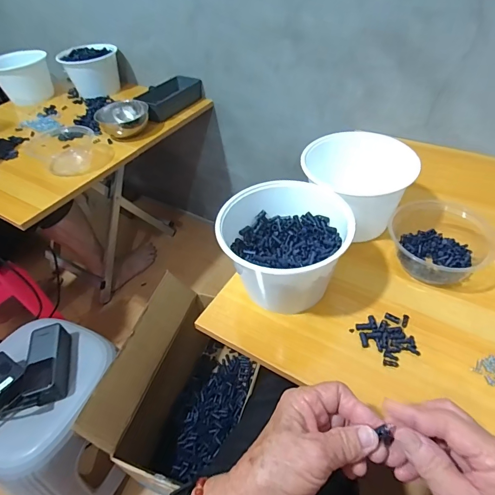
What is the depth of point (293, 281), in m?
0.435
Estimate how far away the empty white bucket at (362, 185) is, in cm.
56.5
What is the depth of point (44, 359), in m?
0.620
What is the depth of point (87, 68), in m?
1.004
